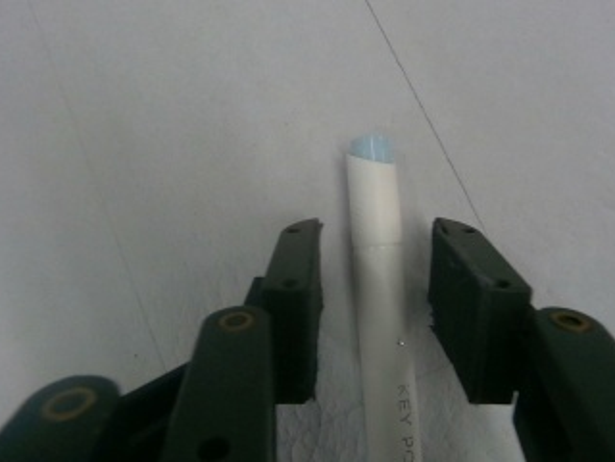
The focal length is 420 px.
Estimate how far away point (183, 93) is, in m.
0.116
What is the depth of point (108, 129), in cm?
11.5
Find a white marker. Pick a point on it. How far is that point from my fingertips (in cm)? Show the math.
Where the fingertips would meet: pixel (372, 262), depth ≈ 11.2 cm
White marker: pixel (375, 289), depth ≈ 10.0 cm
Ahead = object depth - fingertip depth = 10.0 - 11.2 = -1.2 cm
Right of the fingertips ≈ 0.0 cm
Down from the fingertips ≈ 0.6 cm
Total distance = √(ahead² + right² + down²) = √((-1.2)² + 0.0² + 0.6²) = 1.3 cm
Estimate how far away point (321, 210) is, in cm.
11.2
